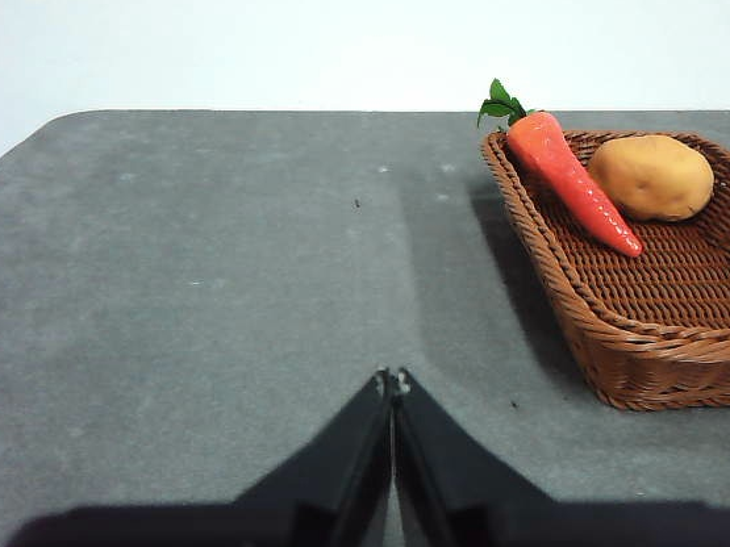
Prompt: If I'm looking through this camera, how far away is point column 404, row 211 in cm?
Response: 50

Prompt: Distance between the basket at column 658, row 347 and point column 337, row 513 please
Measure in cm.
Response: 21

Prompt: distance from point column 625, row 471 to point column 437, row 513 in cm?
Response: 23

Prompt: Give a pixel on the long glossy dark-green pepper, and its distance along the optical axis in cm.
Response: Not in view

